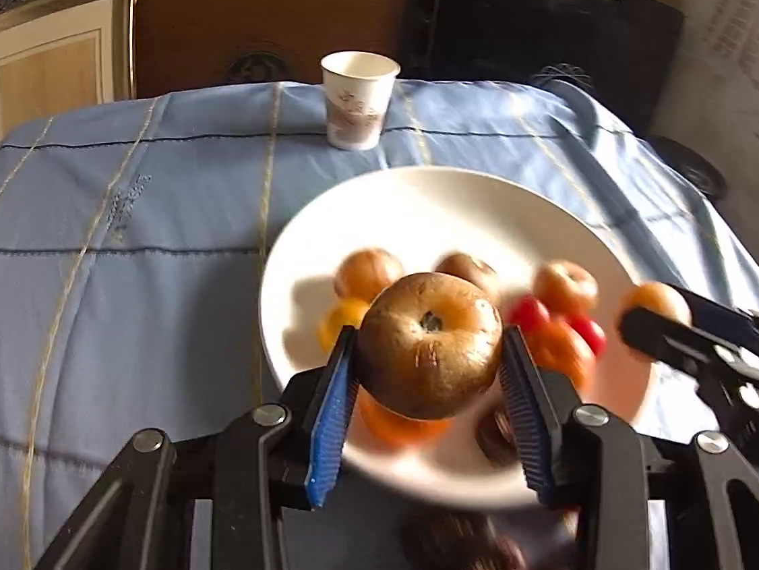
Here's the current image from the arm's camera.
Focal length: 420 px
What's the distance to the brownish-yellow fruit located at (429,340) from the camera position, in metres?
0.105 m

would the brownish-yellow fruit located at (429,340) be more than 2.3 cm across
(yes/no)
yes

